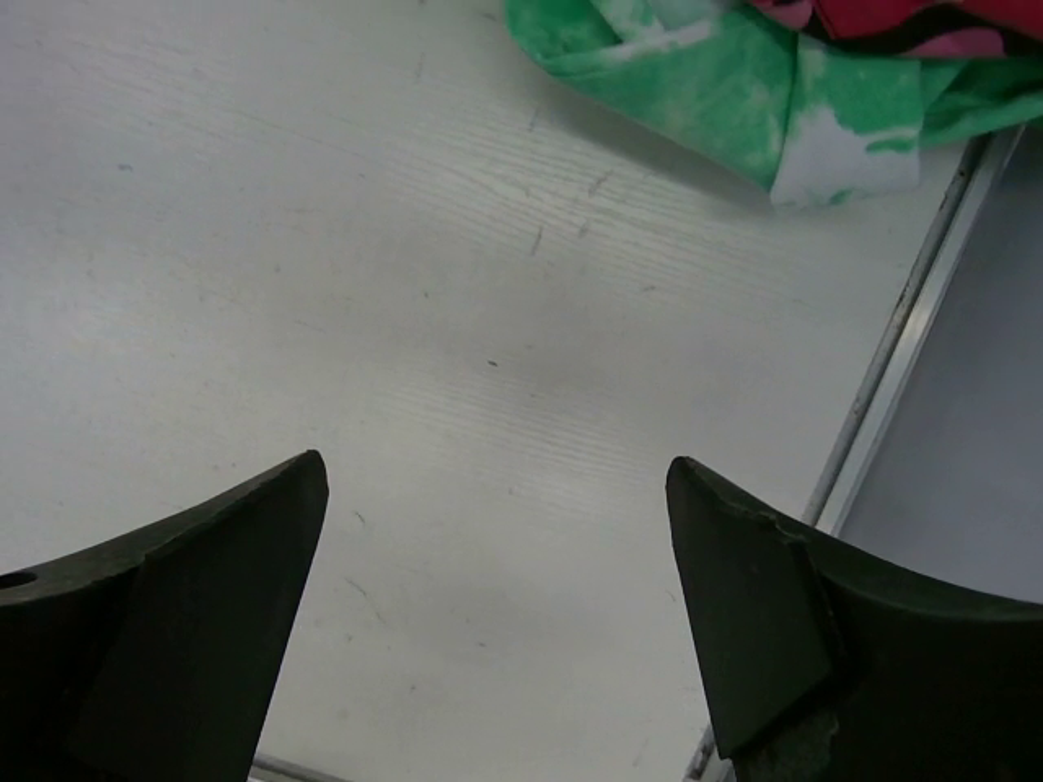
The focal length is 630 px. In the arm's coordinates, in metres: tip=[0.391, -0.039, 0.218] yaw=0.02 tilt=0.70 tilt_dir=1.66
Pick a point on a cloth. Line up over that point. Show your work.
Cloth: pixel (827, 126)
Spot straight below the gripper: (527, 359)
Offset right in the image ≈ 0.111 m
Offset up in the image ≈ 0.099 m
Image right, in the arm's axes = (cos(yaw), sin(yaw)) = (cos(0.02), sin(0.02)) = (1.000, 0.020)
Image up, in the arm's axes = (-sin(yaw), cos(yaw)) = (-0.020, 1.000)
Move = offset right × image right + offset up × image up = 0.111 × (1.000, 0.020) + 0.099 × (-0.020, 1.000) = (0.109, 0.101) m
Target = tip + move = (0.391, -0.039) + (0.109, 0.101) = (0.500, 0.062) m
Length of the move = √(0.109² + 0.101²) = 0.149 m
Lined up to begin with (within 0.02 m)? 0.149 ≥ 0.02, so no
